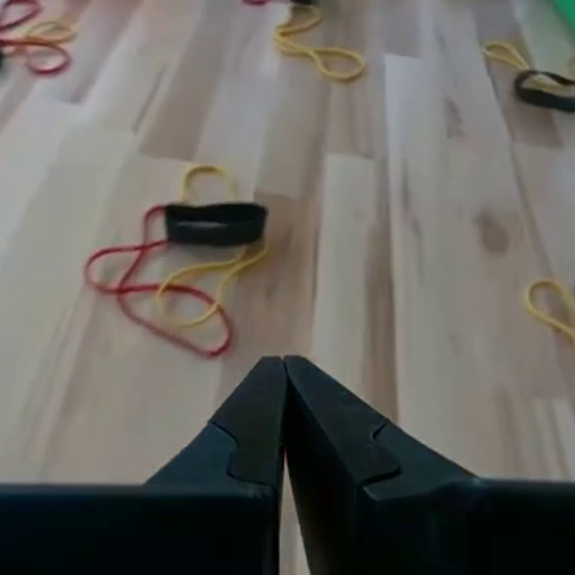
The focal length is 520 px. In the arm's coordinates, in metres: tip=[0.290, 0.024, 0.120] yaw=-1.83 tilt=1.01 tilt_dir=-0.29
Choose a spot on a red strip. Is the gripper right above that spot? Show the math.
Red strip: pixel (120, 288)
Where the gripper would land: (252, 534)
Gap right in the picture ≈ -0.070 m
Gap up in the picture ≈ 0.122 m
Picture right, in the arm's axes = (cos(yaw), sin(yaw)) = (cos(-1.83), sin(-1.83)) = (-0.256, -0.967)
Picture up, in the arm's axes = (-sin(yaw), cos(yaw)) = (0.967, -0.256)
Move = gap right · picture right + gap up · picture up = -0.070 · (-0.256, -0.967) + 0.122 · (0.967, -0.256) = (0.136, 0.036) m
New position = tip + move = (0.290, 0.024) + (0.136, 0.036) = (0.426, 0.060) m
Distance to move = √(0.136² + 0.036²) = 0.141 m
Lined up (within 0.02 m)? 0.141 ≥ 0.02, so no
